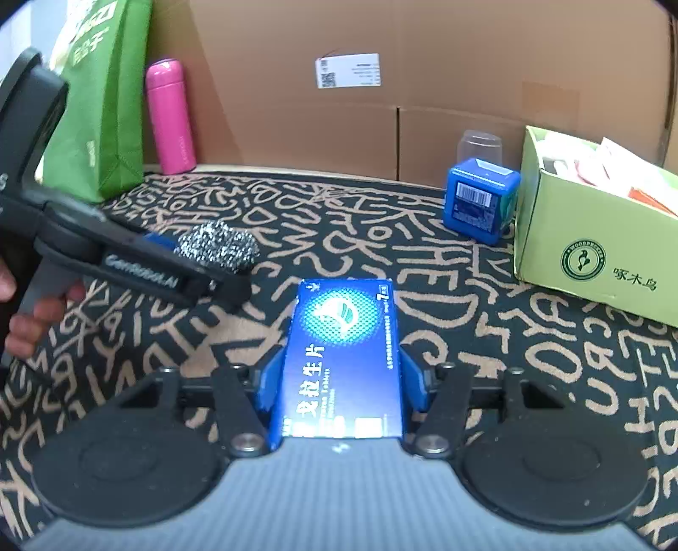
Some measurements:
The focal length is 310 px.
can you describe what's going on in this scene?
a gripper in the foreground is holding a blue box with chinese writing over a dark cloth covered in letters. on the left, a hand is working another gripper near a silvery scrubber, and a green bag and a pink bottle stand behind it. an open green box and a small blue container sit on the right, with cardboard along the back.
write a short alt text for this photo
two grippers at work over a letter-patterned cloth, one holding a blue box and the other by a silvery scrubber.
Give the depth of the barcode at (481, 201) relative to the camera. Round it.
23 cm
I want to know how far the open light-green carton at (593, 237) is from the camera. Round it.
16 cm
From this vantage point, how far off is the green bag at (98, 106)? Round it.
31 cm
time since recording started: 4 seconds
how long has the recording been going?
4 seconds
